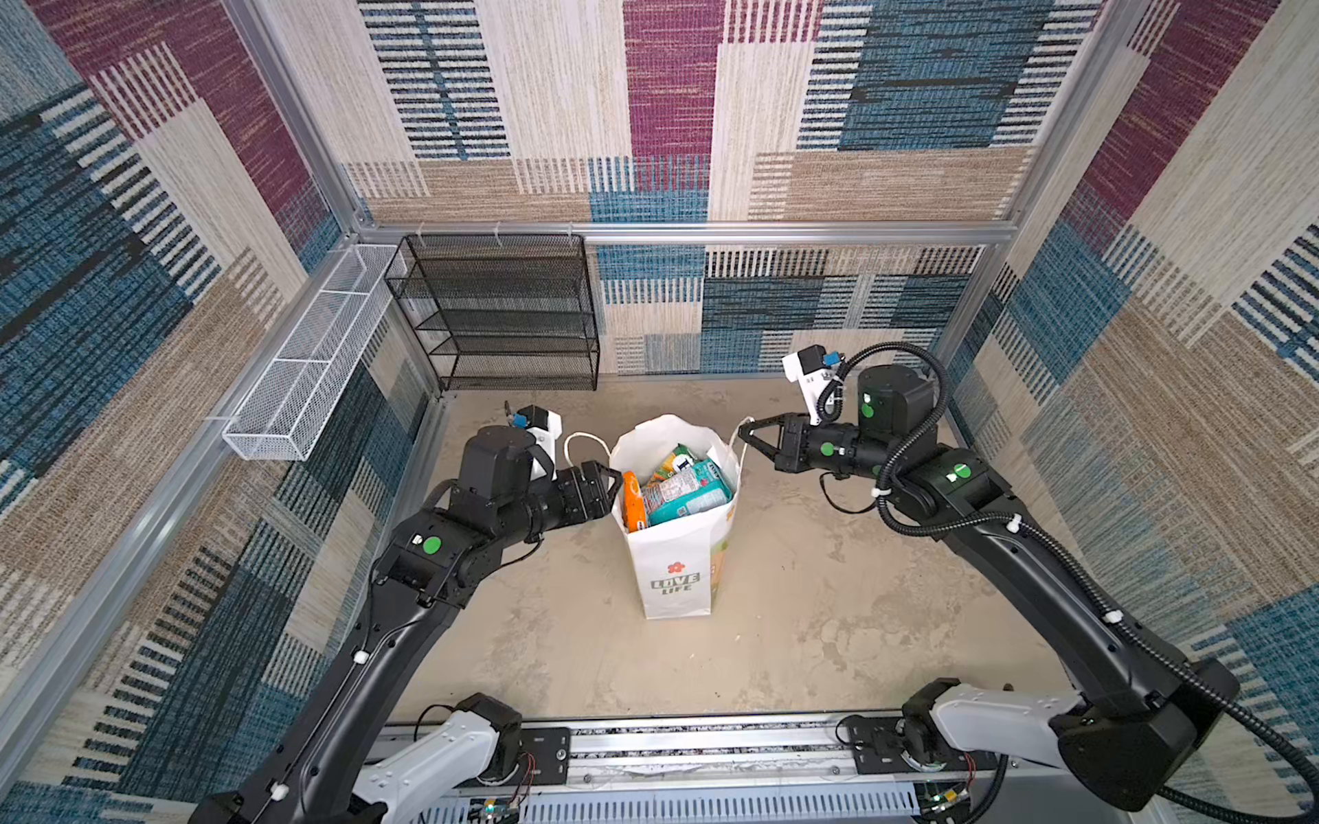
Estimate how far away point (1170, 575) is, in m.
0.697
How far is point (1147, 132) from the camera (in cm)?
71.8
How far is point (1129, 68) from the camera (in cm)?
75.1
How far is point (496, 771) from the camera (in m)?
0.667
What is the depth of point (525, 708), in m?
0.792
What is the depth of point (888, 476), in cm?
51.4
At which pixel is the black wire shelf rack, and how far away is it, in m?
(490, 312), 1.124 m
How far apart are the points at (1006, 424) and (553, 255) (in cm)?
95.7
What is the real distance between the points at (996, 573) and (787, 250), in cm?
75.4
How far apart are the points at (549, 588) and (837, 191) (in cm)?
87.8
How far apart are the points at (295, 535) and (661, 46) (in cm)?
90.7
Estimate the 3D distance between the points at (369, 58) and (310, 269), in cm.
32.9
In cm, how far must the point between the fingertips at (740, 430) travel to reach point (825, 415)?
12.0
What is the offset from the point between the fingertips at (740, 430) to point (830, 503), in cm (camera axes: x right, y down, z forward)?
9.6, 8.6, -6.6
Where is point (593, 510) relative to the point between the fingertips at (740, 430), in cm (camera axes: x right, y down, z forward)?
-18.2, 9.3, -7.6
